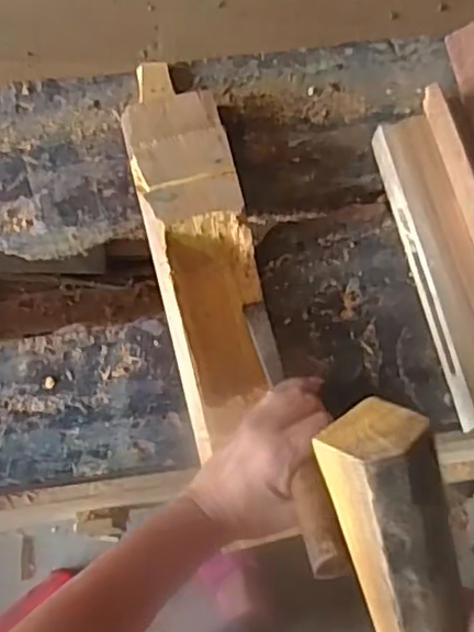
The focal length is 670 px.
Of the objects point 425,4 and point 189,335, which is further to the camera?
point 425,4

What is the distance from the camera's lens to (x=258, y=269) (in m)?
0.617

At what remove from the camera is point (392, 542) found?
0.340 metres

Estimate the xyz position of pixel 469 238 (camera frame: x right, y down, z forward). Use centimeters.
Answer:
(19.9, -6.6, 58.4)

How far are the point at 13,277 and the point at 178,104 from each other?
571mm

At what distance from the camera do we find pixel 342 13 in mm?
1088

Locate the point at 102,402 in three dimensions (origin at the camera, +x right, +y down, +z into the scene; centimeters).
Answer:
(-11.7, 7.5, 58.5)

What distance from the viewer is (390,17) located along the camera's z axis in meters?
1.101

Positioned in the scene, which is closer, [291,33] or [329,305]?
[329,305]

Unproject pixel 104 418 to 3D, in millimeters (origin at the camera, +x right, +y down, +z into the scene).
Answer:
(-115, 89, 581)

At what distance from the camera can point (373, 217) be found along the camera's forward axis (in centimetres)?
64.5

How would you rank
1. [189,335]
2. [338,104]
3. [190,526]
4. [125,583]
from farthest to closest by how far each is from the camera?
[338,104] → [189,335] → [190,526] → [125,583]

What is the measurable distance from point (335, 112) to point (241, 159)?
0.347ft

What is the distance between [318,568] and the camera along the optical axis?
39.1cm

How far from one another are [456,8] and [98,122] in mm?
706

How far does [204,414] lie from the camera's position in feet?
1.754

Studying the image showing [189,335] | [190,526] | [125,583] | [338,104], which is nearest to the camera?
[125,583]

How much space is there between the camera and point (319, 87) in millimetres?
684

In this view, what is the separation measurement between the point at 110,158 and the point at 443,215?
31.6cm

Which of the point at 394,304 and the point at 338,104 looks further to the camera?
the point at 338,104

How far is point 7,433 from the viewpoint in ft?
1.889

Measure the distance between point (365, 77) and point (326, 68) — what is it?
0.041 metres

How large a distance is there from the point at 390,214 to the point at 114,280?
1.896 feet
